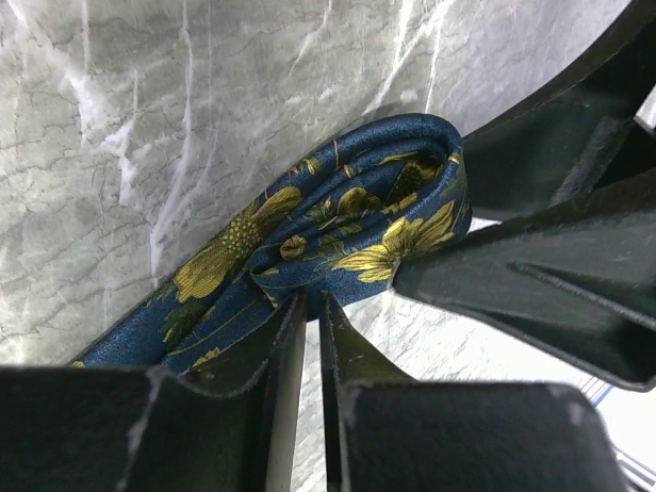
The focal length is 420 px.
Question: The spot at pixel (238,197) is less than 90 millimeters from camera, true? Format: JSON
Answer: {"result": false}

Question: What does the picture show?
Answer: Black gripper fingers reach in from the bottom and right around a folded dark blue cloth with yellow flowers on a grey marbled surface.

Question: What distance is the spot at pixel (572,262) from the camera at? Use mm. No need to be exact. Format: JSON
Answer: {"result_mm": 110}

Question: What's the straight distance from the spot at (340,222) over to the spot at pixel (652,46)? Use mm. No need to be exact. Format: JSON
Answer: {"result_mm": 111}

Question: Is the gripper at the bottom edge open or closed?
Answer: It is almost closed, with only a narrow gap between its fingers.

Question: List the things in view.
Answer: floral cloth, black gripper fingers, marbled surface

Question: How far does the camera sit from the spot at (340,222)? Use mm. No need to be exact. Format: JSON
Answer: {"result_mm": 141}

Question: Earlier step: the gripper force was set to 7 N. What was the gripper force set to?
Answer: 7 N

